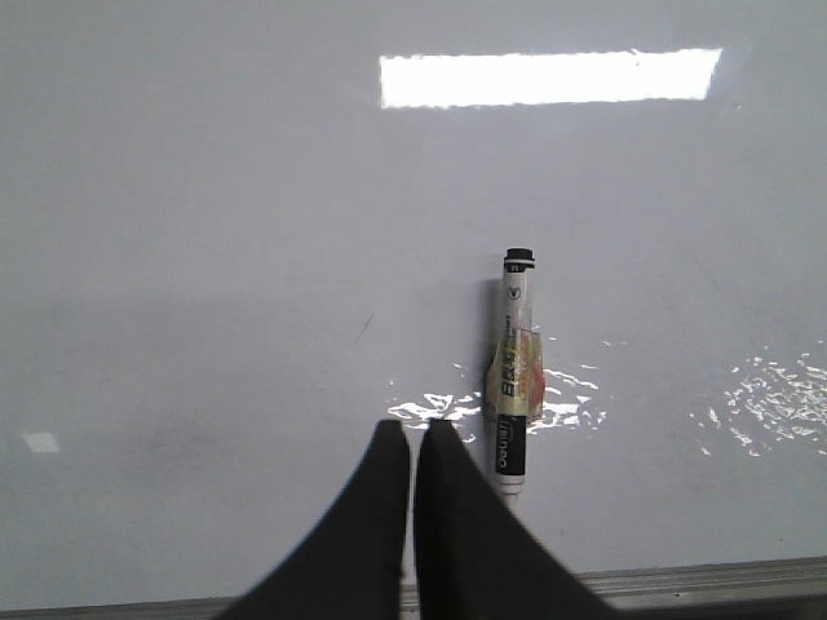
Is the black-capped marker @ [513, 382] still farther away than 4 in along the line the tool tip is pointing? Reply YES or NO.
YES
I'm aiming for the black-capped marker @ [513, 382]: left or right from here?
Right
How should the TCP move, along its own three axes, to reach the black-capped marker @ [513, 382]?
Right 2.0 in / down 3.2 in / forward 6.8 in
